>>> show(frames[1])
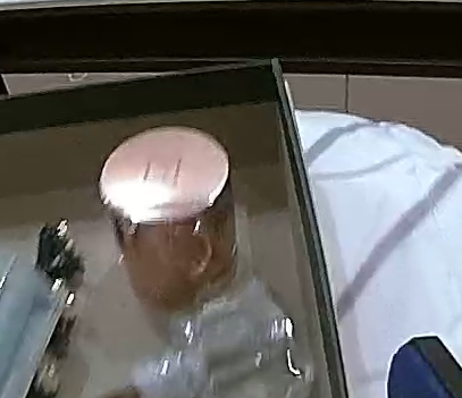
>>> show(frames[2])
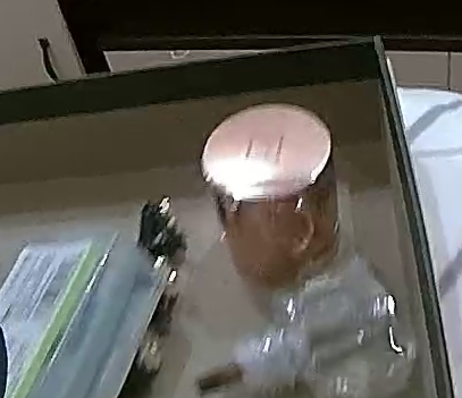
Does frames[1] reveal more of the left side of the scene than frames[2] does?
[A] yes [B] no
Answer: [B]
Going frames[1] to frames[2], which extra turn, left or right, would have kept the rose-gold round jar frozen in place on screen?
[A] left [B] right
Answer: [B]
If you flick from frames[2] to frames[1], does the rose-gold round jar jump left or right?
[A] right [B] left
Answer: [B]
